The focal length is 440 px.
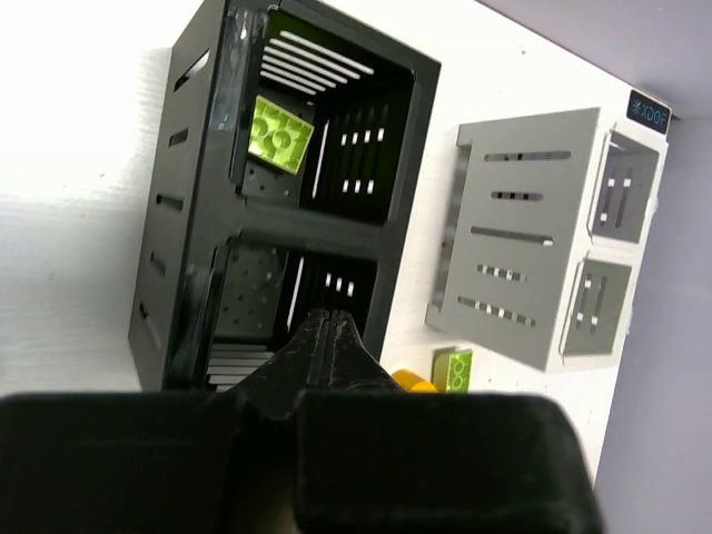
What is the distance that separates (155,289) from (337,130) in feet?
0.47

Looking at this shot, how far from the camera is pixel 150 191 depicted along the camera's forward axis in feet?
0.89

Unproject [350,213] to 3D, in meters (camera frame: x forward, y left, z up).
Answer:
(0.246, -0.002, 0.033)

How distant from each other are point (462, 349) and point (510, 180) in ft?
0.62

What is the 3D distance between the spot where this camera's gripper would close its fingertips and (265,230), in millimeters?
56

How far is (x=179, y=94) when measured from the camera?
0.718ft

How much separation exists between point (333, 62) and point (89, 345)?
0.734 feet

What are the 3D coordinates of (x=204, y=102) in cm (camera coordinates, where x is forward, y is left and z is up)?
(16.8, 5.5, 6.5)

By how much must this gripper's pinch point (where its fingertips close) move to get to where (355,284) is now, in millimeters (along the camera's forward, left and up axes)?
(83, -9, 10)

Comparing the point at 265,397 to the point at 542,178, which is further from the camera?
the point at 542,178

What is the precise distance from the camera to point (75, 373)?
0.892 feet

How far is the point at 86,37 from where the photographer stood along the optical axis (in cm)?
24.4

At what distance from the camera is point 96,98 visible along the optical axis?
25.2 centimetres

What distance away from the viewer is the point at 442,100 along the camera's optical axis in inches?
15.06

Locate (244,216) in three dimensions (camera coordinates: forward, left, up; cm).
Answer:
(17.8, 4.2, 2.2)

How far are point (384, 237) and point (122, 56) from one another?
19.1 cm

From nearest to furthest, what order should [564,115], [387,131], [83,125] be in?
[387,131], [83,125], [564,115]

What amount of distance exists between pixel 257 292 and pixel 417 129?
0.15m

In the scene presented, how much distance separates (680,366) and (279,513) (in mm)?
747

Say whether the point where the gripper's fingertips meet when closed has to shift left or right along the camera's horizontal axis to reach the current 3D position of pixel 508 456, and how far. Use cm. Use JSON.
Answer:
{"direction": "right", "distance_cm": 1.7}

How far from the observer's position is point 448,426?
3.2 centimetres

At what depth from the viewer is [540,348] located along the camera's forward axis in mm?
316

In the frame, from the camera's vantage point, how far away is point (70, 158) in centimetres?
25.1

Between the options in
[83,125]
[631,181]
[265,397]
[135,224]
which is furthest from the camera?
[631,181]

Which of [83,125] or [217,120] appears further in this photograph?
[83,125]

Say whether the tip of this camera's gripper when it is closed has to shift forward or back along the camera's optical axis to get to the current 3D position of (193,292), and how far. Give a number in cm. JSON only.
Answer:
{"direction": "forward", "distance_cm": 2.3}
